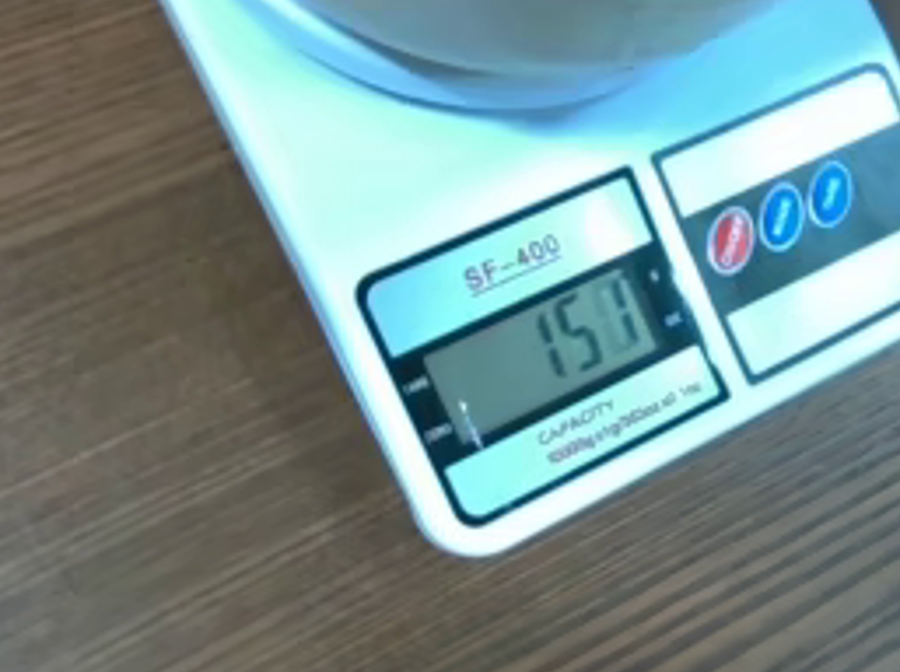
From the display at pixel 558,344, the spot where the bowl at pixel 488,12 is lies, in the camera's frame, 1.3 cm left, 4.4 cm up and 6.9 cm back.
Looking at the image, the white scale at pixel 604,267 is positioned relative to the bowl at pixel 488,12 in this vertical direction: down.
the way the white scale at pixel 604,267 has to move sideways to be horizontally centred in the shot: left.
